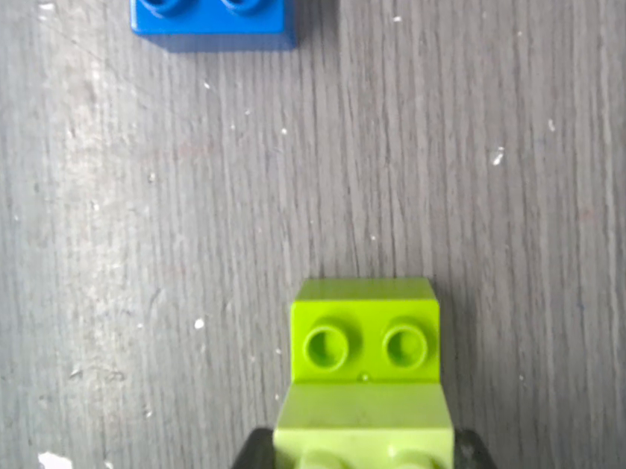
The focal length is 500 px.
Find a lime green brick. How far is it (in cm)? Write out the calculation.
Pixel: (361, 324)
Endpoints: (291, 331), (438, 330)
Size in the image = sqrt((438 - 291)^2 + (331 - 330)^2) = 147 px
True size: about 3.1 cm
Distance from the camera = focal length * true size / size in the image = 500 * 3.1 / 147 = 10.5 cm
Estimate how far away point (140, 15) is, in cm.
10.3
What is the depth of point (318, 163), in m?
0.123
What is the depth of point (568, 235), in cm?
12.5
